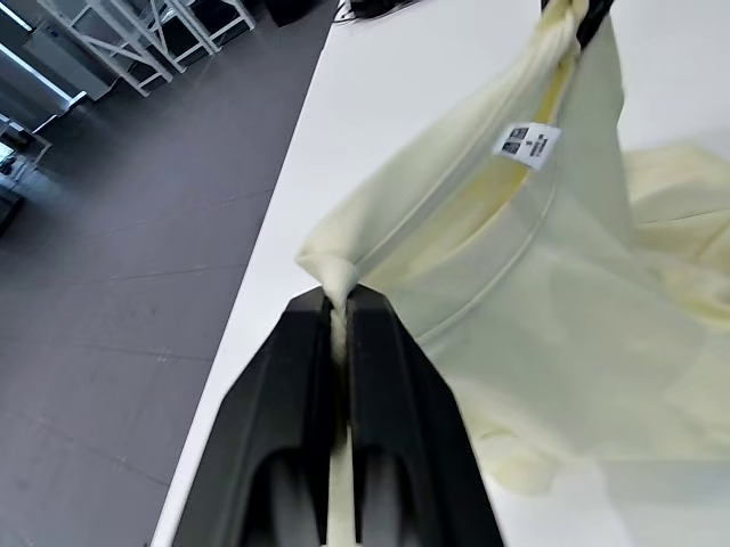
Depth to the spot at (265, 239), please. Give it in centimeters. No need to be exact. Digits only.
59
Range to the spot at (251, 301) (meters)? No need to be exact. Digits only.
0.52
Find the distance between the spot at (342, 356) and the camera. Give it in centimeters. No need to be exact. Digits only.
8
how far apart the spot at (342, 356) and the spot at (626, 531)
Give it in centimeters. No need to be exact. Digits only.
25
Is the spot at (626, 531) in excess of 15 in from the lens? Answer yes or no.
no
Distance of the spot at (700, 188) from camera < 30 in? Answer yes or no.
yes
